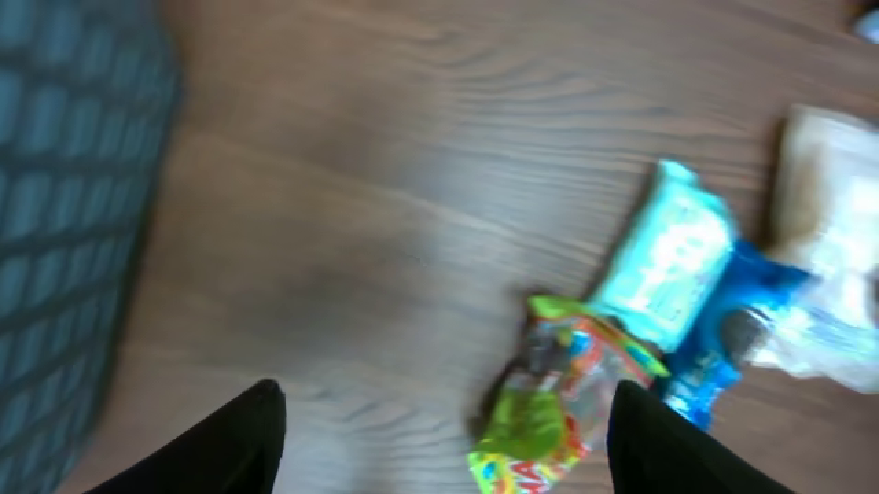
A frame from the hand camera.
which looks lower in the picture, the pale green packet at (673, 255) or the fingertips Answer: The fingertips
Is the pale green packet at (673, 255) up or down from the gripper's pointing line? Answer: Down
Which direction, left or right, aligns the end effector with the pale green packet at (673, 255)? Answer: Right
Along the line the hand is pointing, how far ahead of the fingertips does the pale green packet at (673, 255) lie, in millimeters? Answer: 217 mm
